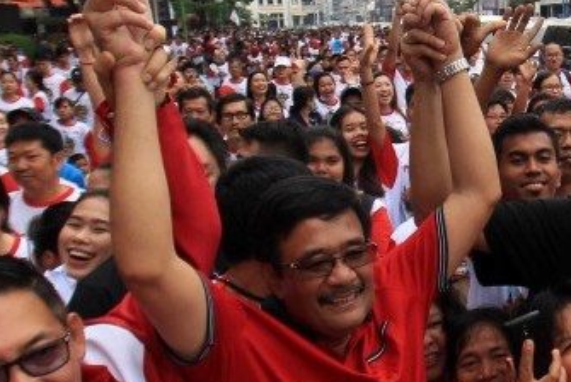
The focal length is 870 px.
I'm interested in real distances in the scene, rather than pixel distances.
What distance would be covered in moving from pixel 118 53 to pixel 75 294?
2.45 feet

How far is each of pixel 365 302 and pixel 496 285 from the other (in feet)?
3.26

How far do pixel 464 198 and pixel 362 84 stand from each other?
318 centimetres

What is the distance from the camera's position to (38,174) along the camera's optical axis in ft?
15.0

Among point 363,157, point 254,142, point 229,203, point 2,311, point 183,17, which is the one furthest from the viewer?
point 183,17

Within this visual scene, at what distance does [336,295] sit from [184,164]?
46cm

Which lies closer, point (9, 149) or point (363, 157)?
point (9, 149)

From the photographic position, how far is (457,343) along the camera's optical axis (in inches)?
102

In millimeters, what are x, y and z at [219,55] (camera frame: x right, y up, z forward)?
(-1784, 3775, 26069)

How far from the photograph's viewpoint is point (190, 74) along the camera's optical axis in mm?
12533

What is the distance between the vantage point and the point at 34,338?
1745 mm

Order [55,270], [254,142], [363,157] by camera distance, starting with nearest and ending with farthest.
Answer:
1. [55,270]
2. [254,142]
3. [363,157]

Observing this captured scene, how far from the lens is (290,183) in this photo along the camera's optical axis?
2.08 metres

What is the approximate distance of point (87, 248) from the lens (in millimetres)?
3118

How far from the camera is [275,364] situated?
6.22 feet

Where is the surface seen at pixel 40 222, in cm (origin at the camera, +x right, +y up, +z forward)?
(-97, -14, 371)

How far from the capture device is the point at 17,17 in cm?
2921

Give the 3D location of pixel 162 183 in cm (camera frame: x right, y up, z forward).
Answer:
(-25, 1, 187)

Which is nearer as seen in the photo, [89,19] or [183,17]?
[89,19]

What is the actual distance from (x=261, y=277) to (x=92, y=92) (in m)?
0.91

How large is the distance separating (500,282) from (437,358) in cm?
32

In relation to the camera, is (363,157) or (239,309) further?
(363,157)

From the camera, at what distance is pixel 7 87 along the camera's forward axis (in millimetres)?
10085
